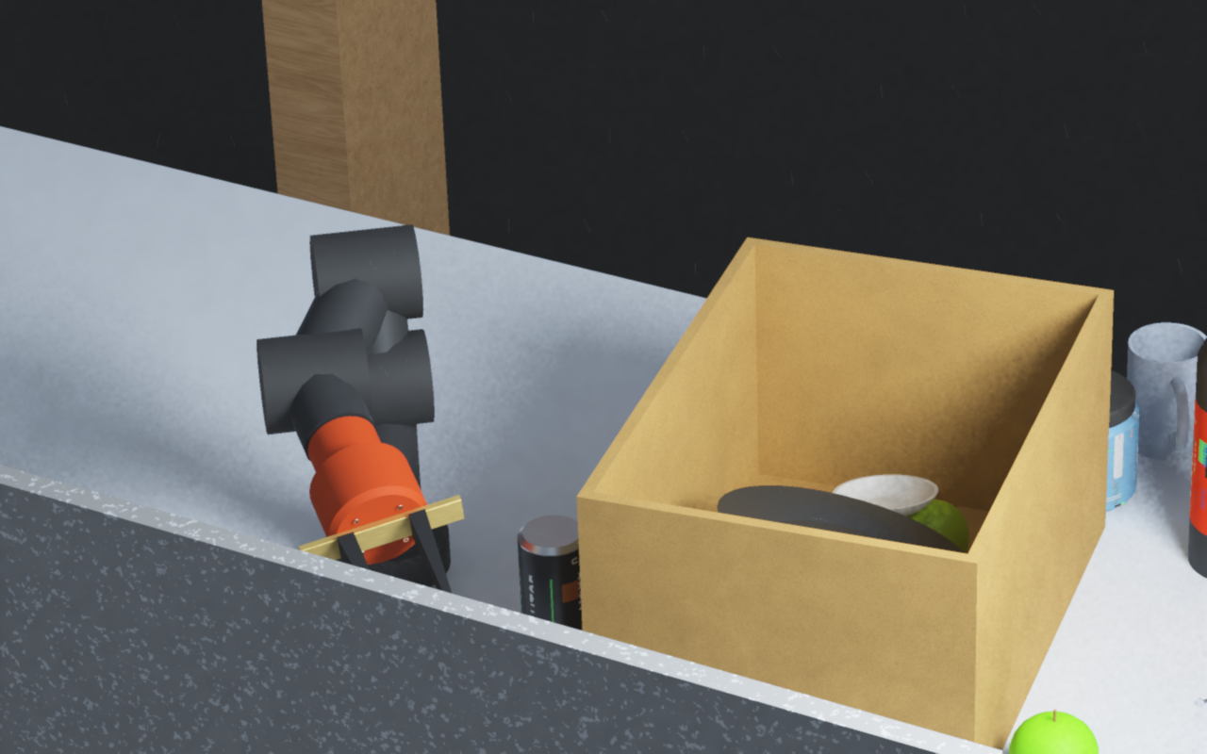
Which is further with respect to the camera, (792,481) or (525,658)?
(792,481)

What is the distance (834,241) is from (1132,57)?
671 millimetres

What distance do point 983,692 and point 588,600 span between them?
29.7 centimetres

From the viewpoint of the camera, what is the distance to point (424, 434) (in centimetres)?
356.5

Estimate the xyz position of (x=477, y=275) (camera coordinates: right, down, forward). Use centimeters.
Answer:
(-11.3, -9.1, 379.2)

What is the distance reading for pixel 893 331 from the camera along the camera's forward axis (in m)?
3.373

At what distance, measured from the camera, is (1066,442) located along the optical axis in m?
3.208

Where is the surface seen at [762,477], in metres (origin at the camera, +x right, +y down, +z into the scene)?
(0.131, 0.083, 3.484)

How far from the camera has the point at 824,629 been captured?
3.051 metres

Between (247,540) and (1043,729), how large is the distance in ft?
2.006

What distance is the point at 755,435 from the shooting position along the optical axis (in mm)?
3464

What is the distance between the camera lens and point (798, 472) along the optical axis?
347.4 cm

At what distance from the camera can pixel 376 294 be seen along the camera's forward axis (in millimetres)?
3260

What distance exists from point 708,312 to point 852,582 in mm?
345

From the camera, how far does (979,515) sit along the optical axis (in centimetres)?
342.5

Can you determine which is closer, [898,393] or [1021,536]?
[1021,536]

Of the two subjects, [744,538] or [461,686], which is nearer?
[461,686]
